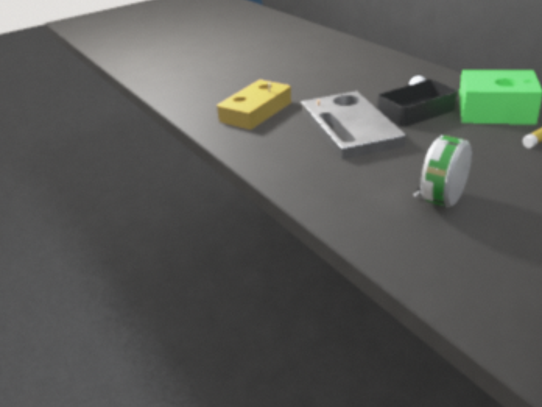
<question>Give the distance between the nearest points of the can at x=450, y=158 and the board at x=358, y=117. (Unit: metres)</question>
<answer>0.115</answer>
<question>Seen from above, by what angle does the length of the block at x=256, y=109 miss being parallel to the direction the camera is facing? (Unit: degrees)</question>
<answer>37</answer>
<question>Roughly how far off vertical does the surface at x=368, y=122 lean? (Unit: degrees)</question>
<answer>90</answer>
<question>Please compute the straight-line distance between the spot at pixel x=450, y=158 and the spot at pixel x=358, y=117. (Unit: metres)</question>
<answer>0.266</answer>
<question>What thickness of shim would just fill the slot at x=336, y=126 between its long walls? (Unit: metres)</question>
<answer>0.023</answer>
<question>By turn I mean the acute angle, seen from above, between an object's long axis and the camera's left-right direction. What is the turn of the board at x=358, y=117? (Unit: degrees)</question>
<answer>74</answer>
